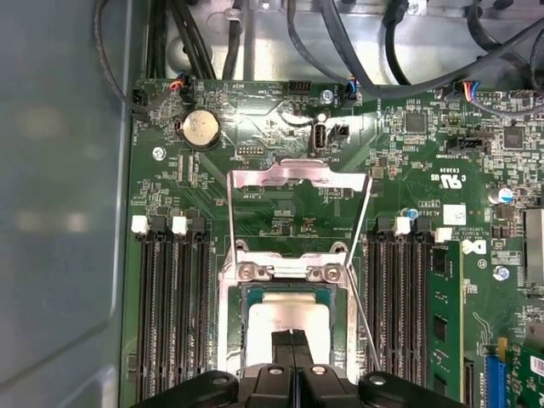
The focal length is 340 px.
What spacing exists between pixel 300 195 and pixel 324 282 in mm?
49

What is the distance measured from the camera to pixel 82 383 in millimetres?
149

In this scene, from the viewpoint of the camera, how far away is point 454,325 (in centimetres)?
15.9

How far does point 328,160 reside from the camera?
18.8 cm

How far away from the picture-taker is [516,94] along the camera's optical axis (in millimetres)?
196

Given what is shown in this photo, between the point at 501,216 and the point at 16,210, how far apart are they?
8.91 inches

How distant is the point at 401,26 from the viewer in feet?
0.695

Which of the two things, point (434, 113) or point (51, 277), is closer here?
point (51, 277)

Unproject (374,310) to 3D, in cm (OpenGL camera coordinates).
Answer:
(5.7, -5.7, -18.4)

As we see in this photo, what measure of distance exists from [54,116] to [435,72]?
20.9 centimetres

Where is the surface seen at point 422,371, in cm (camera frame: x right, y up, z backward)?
(8.3, -9.0, -18.2)

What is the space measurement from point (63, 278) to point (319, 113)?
0.150 metres

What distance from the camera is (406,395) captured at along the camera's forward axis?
0.093 meters

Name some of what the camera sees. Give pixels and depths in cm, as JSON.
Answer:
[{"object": "white sticker", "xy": [452, 213], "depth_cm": 19.1}]

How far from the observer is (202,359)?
0.181 m

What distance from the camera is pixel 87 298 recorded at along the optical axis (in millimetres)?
153

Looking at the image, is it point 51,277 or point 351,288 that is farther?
point 351,288
